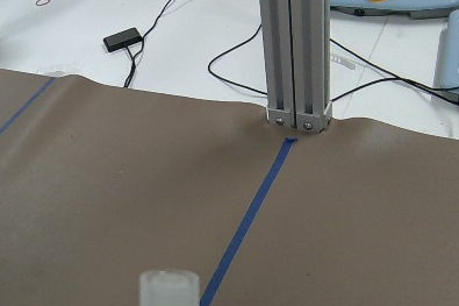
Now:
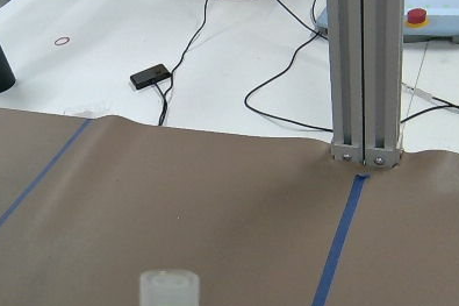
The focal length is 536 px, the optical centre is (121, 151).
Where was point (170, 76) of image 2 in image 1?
[141, 40]
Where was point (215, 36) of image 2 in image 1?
[189, 3]
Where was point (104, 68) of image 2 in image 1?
[80, 30]
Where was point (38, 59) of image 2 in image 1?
[19, 19]
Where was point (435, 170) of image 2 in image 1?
[357, 136]
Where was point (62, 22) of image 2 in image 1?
out of view
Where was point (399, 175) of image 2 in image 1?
[324, 139]
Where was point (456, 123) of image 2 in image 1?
[399, 95]
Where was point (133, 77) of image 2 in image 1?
[106, 39]
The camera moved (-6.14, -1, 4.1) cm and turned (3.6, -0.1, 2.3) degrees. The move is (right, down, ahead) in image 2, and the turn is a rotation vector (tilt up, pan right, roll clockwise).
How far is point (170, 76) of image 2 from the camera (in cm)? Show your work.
In image 1: (141, 40)
Lens distortion: small
With the camera's turn undone = (141, 40) rotated by (-3.6, 0.1, -2.3) degrees = (138, 74)
Disparity in x = 138 - 170 = -32 px
Pixels from centre = 138 - 121 = 17 px
Depth = (focal length * move right - pixels from centre * move ahead) / disparity = (536 * (-6.14) - 17 * 4.1) / (-32) = (-3291.04 - 69.7) / (-32) = -3360.74 / (-32) = 105.0 cm
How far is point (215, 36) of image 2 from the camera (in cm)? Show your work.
In image 1: (189, 3)
Lens distortion: small
With the camera's turn undone = (189, 3) rotated by (-3.6, 0.1, -2.3) degrees = (184, 36)
Disparity in x = 184 - 215 = -31 px
Pixels from centre = 184 - 121 = 63 px
Depth = (focal length * move right - pixels from centre * move ahead) / disparity = (536 * (-6.14) - 63 * 4.1) / (-31) = (-3291.04 - 258.3) / (-31) = -3549.34 / (-31) = 114.5 cm
